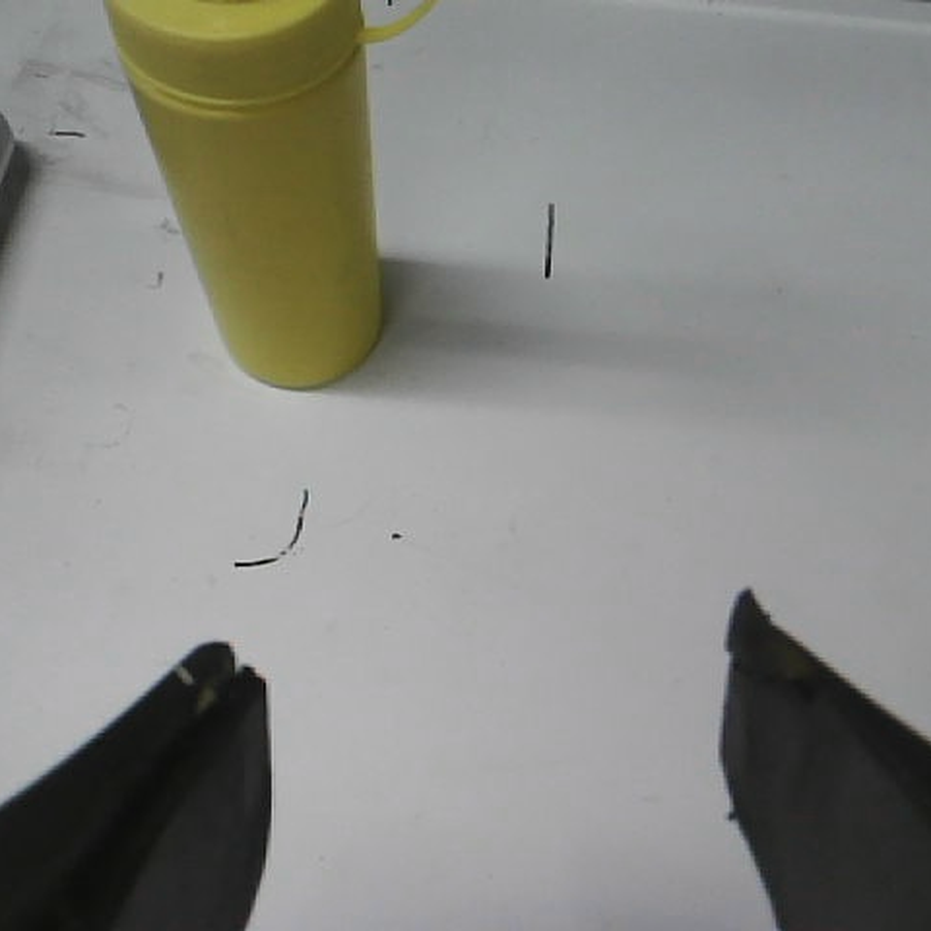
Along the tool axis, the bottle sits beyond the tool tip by 5.7 inches.
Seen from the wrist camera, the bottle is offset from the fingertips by 2.3 inches to the left.
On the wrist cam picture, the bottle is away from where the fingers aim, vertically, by 2.8 inches up.
